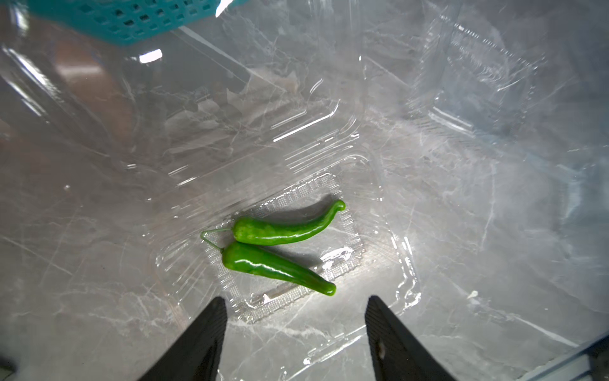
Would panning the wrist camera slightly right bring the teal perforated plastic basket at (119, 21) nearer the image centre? No
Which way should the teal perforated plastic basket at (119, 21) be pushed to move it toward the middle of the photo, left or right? Right
